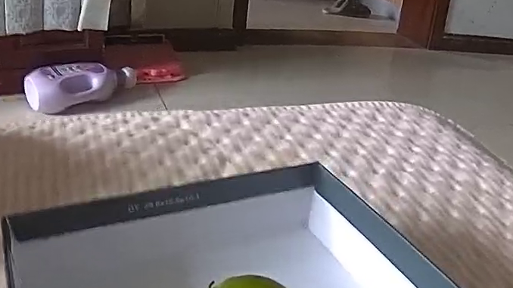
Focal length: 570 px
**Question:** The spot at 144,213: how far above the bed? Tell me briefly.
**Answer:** Its height is 31 mm.

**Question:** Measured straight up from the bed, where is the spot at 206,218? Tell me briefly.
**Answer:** It's 23 mm up.

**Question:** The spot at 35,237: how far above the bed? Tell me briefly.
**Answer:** Its height is 30 mm.

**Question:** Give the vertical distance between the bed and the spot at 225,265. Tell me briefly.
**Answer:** Its height is 0 mm.

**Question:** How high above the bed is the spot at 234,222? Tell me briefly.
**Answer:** Its height is 17 mm.

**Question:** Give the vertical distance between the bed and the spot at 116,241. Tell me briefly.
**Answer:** Its height is 20 mm.

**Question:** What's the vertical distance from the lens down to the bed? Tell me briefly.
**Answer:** The camera is at 185 mm.

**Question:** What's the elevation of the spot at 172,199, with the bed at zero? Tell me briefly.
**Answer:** Its height is 35 mm.

